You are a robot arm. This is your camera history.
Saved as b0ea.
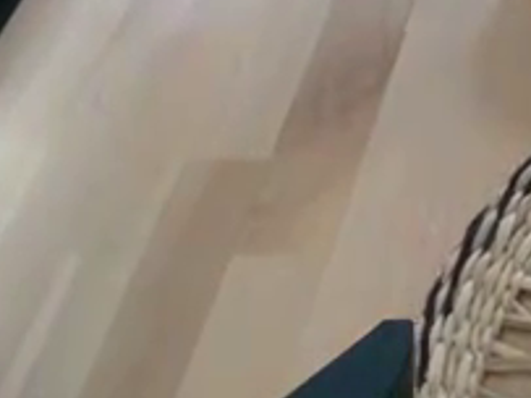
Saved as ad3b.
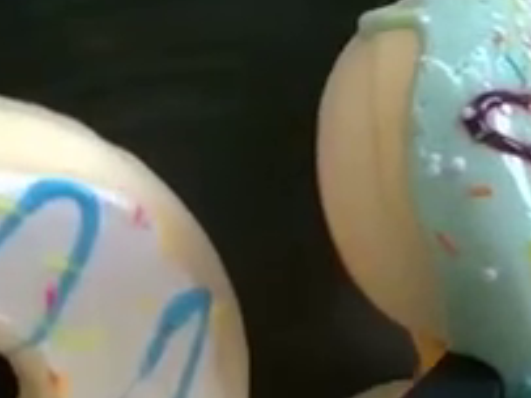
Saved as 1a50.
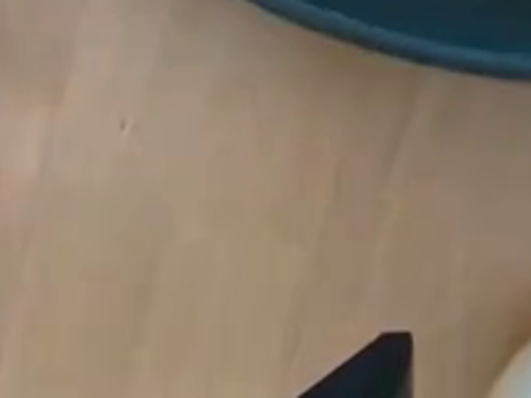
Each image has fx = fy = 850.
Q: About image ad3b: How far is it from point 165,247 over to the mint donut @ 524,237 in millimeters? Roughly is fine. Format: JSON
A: {"estimate_mm": 55}
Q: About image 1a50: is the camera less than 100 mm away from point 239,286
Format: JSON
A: {"estimate": false}
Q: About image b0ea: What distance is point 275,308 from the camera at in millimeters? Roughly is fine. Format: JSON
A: {"estimate_mm": 343}
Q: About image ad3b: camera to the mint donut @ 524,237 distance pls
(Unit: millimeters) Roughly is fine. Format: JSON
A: {"estimate_mm": 87}
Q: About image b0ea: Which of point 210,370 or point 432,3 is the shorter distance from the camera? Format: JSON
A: {"estimate": "point 210,370"}
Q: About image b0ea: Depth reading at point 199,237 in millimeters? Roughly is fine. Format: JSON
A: {"estimate_mm": 387}
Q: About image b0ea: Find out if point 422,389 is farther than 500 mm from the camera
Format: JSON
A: {"estimate": false}
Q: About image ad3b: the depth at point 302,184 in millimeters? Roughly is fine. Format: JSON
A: {"estimate_mm": 164}
